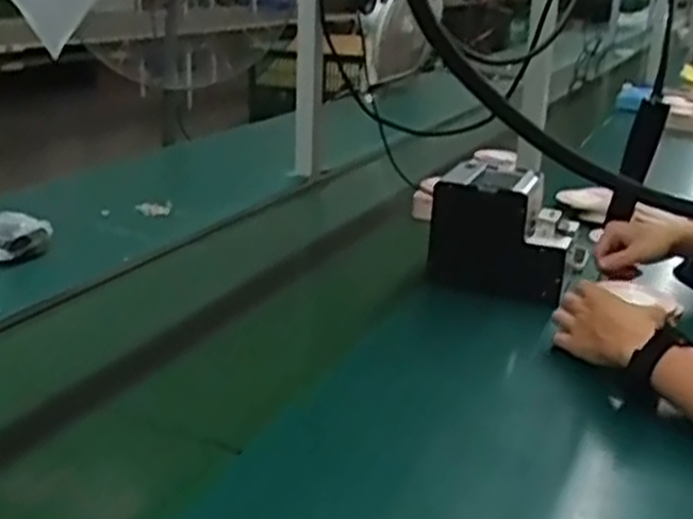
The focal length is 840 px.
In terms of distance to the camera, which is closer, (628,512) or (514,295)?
(628,512)

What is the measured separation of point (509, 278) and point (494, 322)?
2.82 inches

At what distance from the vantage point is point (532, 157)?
157.2 centimetres

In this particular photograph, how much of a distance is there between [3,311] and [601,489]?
0.712 meters

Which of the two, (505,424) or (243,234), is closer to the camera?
(505,424)

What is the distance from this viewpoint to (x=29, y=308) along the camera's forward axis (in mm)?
1054

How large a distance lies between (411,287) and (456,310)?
0.224 ft

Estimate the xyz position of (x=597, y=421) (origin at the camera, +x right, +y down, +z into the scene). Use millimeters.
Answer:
(255, 165, 858)

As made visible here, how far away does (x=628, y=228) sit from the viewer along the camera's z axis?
1.122 m

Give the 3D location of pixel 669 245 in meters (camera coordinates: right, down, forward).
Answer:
(0.426, -0.019, 1.120)

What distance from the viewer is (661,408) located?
850 millimetres

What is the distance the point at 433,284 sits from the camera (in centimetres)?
109.5

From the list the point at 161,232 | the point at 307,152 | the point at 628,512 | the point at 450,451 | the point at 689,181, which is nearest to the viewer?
the point at 628,512

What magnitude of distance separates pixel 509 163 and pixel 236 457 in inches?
41.68

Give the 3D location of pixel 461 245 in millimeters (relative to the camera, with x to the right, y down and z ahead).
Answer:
(147, -18, 1082)

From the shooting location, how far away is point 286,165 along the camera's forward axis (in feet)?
5.491

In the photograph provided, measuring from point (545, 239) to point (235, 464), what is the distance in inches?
20.06

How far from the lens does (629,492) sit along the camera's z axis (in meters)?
0.737

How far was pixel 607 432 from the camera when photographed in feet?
2.752

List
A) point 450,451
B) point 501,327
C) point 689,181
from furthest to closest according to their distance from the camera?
point 689,181 → point 501,327 → point 450,451

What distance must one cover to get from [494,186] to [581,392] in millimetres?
314

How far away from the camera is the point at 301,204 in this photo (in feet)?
5.040

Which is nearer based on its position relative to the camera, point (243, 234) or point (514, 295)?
point (514, 295)
